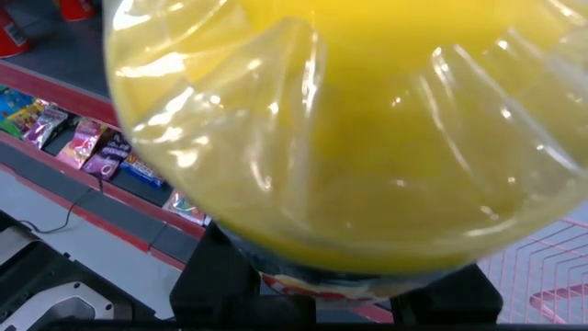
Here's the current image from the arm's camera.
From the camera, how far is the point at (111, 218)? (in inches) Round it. 49 inches
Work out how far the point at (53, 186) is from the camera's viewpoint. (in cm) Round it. 137 centimetres
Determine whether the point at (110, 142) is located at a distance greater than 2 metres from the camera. no
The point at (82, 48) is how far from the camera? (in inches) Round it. 21 inches
